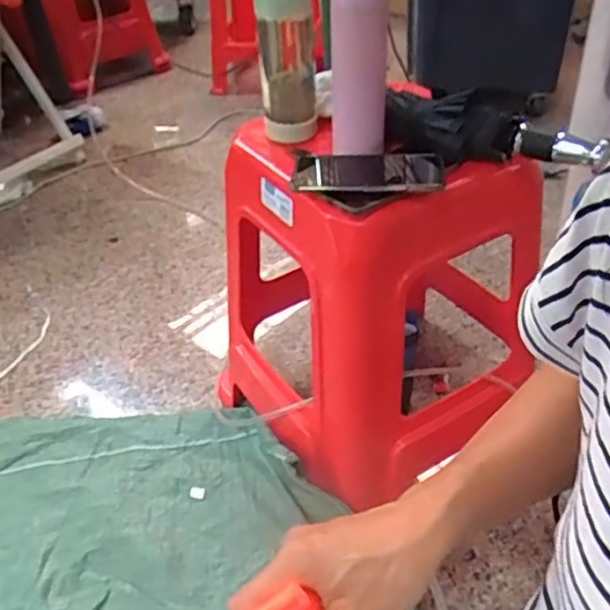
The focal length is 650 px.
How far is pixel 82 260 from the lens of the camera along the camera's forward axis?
4.609 ft

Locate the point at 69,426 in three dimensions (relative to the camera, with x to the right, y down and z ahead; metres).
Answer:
(-0.390, 0.202, 1.076)

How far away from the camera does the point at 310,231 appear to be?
702 mm

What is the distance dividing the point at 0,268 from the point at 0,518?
619 mm

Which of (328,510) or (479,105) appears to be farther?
(328,510)

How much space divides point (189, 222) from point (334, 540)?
3.878 ft

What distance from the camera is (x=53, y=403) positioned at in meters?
1.12

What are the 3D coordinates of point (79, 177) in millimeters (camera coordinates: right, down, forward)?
(-558, -316, 1605)

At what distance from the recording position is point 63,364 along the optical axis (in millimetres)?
1190

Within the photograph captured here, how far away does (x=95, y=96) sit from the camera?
1.72 m

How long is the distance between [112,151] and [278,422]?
1122 millimetres

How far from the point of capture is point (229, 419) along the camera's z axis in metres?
1.04

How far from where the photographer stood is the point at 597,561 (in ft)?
0.91

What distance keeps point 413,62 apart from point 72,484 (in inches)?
48.36

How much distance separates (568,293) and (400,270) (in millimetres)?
370

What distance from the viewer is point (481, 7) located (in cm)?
159.7

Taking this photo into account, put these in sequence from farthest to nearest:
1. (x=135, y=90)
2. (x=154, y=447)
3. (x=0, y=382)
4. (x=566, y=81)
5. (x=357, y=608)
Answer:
(x=135, y=90)
(x=566, y=81)
(x=0, y=382)
(x=154, y=447)
(x=357, y=608)

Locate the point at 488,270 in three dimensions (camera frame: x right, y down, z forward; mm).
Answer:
(351, -66, 1236)

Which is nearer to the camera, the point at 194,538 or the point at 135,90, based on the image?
the point at 194,538

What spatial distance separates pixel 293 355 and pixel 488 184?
0.55 metres

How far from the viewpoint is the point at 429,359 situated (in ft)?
3.79

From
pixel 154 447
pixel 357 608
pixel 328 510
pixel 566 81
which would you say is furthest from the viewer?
pixel 566 81

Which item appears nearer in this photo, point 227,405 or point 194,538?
point 194,538
